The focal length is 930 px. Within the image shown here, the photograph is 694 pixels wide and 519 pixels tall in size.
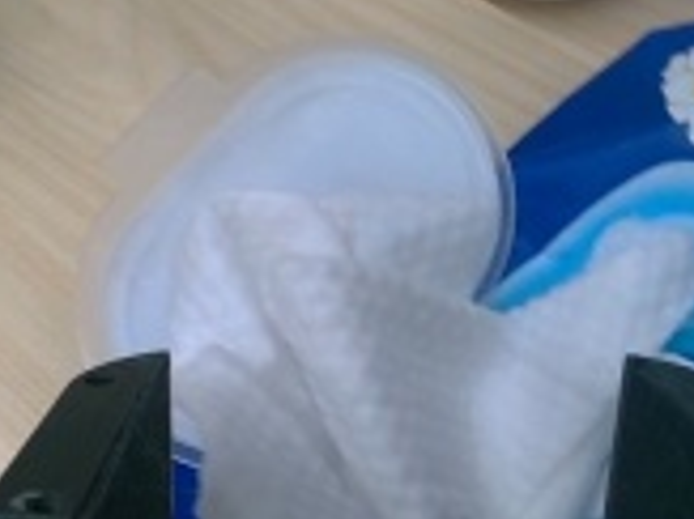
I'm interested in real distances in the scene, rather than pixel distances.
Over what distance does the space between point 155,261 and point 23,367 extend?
0.221 ft

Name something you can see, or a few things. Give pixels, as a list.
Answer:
- wet wipe [359, 419]

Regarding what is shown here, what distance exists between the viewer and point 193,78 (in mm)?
252

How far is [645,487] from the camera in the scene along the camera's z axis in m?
0.094

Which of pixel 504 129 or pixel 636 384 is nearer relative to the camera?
pixel 636 384

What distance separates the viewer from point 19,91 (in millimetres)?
254

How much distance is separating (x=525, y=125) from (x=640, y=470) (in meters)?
0.152

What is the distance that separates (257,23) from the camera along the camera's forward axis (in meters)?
0.259

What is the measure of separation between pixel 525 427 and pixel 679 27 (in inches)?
3.54

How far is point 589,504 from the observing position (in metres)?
0.132

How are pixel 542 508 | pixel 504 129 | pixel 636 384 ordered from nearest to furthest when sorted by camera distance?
1. pixel 636 384
2. pixel 542 508
3. pixel 504 129

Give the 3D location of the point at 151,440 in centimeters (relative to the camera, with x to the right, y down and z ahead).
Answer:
(-2.0, 1.8, 9.2)

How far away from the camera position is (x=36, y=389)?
211 mm

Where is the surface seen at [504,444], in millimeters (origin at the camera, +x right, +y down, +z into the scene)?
(22, 26, 129)

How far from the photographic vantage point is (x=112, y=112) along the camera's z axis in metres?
0.249

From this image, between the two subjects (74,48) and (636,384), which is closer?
(636,384)

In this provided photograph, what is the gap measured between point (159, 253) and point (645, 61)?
9.5 centimetres

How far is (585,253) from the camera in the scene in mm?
165
